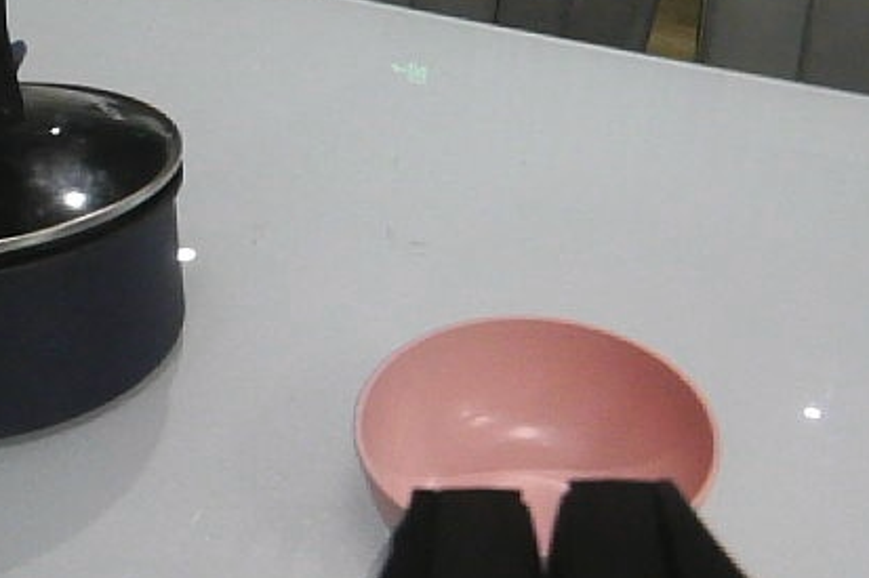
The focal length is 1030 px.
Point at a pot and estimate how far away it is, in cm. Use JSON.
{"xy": [17, 293], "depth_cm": 40.1}
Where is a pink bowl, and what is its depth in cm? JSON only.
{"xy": [518, 404], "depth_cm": 45.3}
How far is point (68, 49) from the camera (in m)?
0.815
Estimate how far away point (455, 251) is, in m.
0.600
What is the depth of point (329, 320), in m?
0.529
